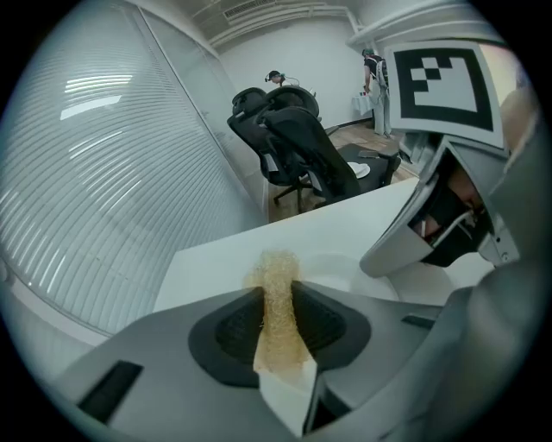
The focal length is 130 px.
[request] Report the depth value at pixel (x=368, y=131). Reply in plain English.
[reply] The range from the camera to pixel (x=368, y=131) is 204.5 centimeters.
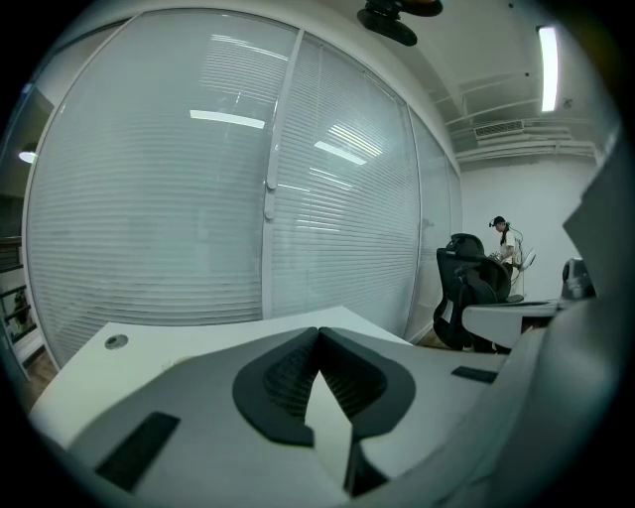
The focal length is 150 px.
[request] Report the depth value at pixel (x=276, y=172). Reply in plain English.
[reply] The range from the camera to pixel (x=276, y=172) is 45.9 centimeters.
